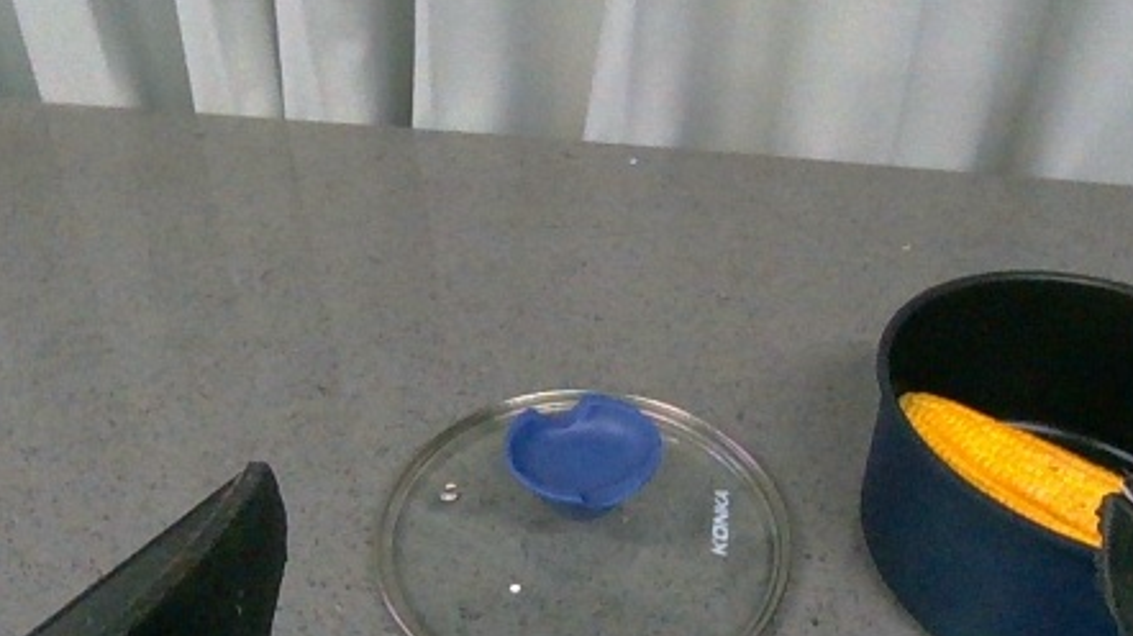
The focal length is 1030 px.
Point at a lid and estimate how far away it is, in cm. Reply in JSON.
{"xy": [585, 547], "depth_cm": 42.2}
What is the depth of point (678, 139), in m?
0.761
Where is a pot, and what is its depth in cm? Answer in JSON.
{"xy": [1003, 573], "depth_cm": 34.3}
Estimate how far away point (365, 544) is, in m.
0.421
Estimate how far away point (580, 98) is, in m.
0.760
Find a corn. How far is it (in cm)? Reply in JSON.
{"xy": [1013, 460], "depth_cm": 36.1}
